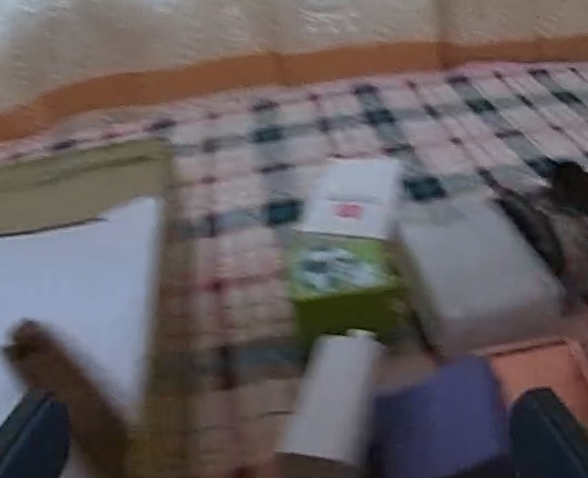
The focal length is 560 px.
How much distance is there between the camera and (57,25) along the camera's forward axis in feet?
1.396

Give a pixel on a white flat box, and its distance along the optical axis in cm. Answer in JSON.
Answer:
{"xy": [479, 276], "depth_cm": 21.8}

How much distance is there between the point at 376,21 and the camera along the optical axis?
1.476ft

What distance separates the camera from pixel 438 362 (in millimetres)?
211

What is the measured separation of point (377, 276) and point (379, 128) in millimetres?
209

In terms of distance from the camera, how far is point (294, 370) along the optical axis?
216mm

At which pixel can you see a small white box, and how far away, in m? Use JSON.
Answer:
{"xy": [333, 400], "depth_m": 0.157}

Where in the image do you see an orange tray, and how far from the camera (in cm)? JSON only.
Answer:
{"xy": [552, 372], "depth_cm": 18.8}

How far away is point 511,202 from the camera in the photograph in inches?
9.97

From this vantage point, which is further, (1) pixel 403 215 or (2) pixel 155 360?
(1) pixel 403 215

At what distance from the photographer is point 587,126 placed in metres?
0.374

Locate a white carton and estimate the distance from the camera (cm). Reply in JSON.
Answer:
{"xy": [356, 199], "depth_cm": 26.9}

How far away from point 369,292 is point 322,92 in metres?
0.288

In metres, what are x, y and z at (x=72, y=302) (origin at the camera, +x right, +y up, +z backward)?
(-0.107, -0.031, -0.255)

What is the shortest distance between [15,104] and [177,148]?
16.9 centimetres

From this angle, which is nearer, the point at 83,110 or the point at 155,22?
the point at 155,22

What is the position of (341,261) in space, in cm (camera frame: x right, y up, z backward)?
(1.9, -0.9, -22.1)

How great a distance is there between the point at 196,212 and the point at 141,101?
18.9 cm

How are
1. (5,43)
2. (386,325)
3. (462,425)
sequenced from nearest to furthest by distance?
(462,425) < (386,325) < (5,43)

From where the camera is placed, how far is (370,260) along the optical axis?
0.219 metres

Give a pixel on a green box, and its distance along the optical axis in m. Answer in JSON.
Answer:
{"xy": [347, 276], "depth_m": 0.212}

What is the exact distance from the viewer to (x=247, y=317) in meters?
0.245

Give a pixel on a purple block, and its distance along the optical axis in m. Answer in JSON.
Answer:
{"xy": [438, 431], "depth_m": 0.152}
